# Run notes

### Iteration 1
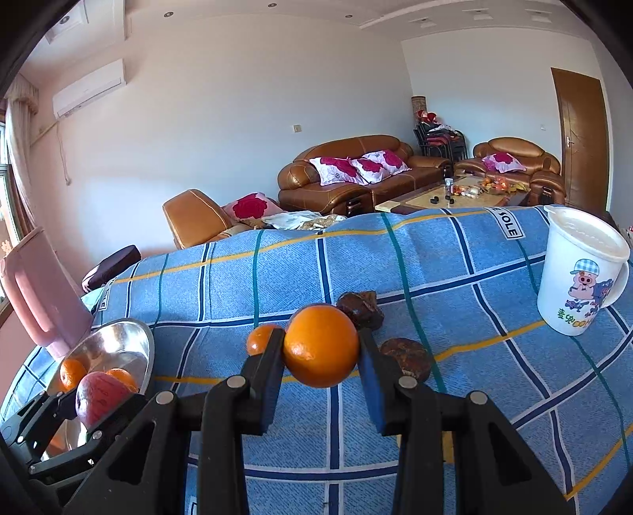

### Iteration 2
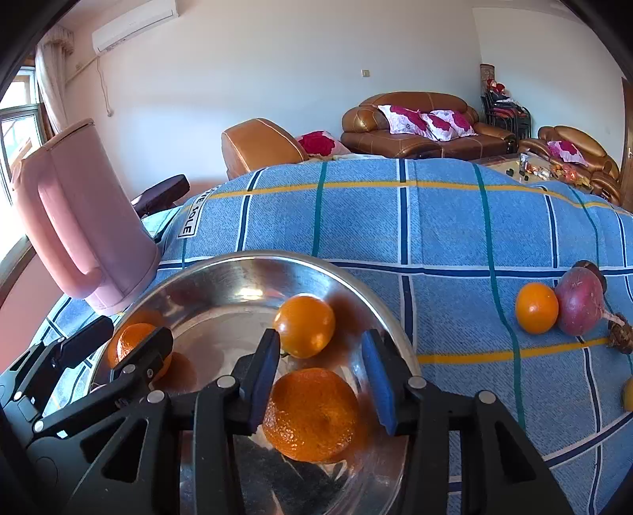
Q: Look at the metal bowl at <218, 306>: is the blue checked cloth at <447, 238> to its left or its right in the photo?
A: right
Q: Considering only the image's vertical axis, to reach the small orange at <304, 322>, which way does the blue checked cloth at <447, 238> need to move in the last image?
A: down
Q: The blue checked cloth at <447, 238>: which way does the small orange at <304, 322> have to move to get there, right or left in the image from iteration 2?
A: right
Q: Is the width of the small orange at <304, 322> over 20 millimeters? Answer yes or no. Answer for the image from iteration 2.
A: Yes
